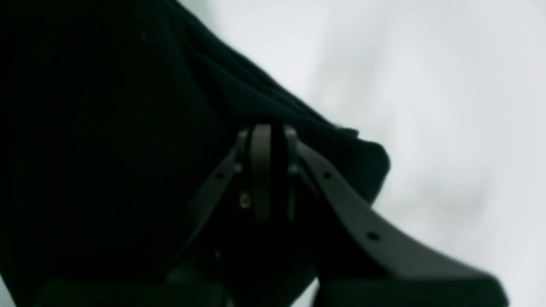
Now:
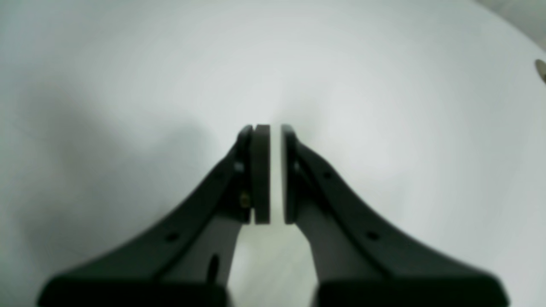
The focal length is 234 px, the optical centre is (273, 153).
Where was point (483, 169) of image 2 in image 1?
out of view
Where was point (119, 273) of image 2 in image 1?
on the gripper
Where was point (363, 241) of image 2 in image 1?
on the gripper
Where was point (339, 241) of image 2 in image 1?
on the gripper
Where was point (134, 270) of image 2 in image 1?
on the gripper
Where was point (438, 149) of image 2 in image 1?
out of view
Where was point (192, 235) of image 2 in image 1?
on the gripper
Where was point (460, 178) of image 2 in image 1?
out of view
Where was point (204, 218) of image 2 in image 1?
on the gripper
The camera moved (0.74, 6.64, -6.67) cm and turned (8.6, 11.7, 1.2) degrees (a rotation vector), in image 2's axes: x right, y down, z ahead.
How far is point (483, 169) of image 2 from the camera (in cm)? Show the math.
Same point in image 1: out of view, so can't triangulate
Depth by eye ≈ 23.9 cm
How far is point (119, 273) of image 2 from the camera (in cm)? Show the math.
Same point in image 1: it moves with the camera, so can't triangulate
Depth by eye ≈ 4.6 cm
